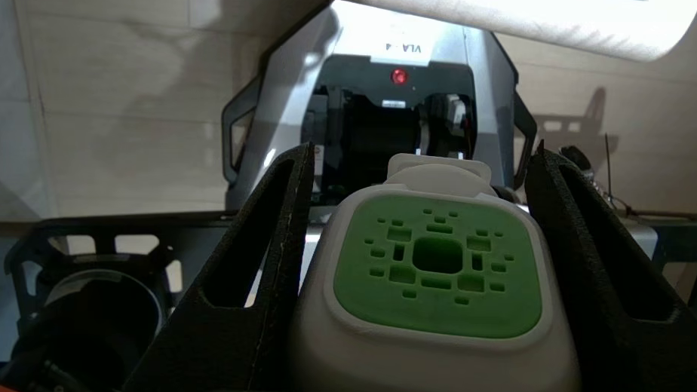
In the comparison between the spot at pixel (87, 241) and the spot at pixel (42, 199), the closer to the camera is the spot at pixel (87, 241).
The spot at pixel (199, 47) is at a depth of 100.4 centimeters.
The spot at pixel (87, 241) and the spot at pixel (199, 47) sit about 67.9 centimeters from each other.
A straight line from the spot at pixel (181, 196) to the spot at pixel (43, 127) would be 30.6 centimeters long.
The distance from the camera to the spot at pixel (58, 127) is 103.8 centimeters.
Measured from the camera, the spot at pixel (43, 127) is 104.2 centimeters away.
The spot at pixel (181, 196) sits 109.9 centimeters from the camera.
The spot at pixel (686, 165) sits 109.6 centimeters from the camera.
